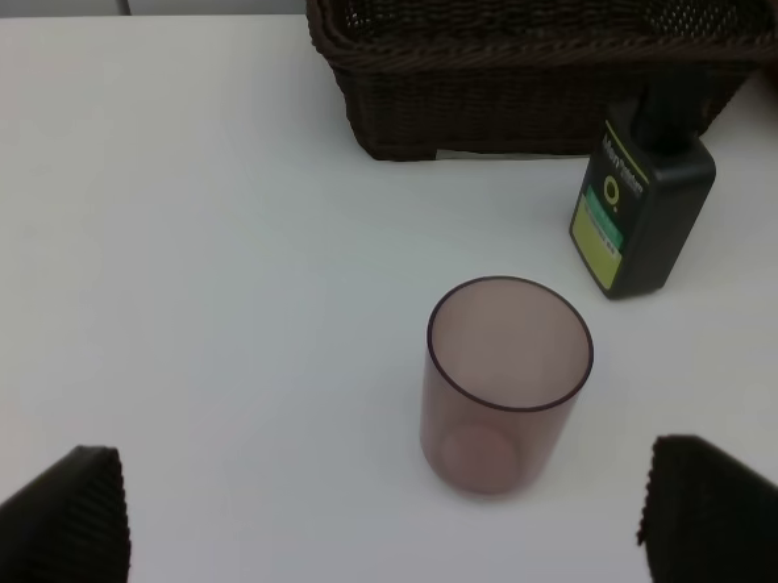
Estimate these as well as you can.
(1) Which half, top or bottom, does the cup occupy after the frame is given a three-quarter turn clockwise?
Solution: Top.
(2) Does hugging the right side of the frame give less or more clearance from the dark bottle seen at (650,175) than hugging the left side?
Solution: Less.
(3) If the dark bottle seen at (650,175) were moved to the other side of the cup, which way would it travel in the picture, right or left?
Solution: Left.
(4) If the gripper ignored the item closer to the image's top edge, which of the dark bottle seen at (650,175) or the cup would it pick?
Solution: The cup.
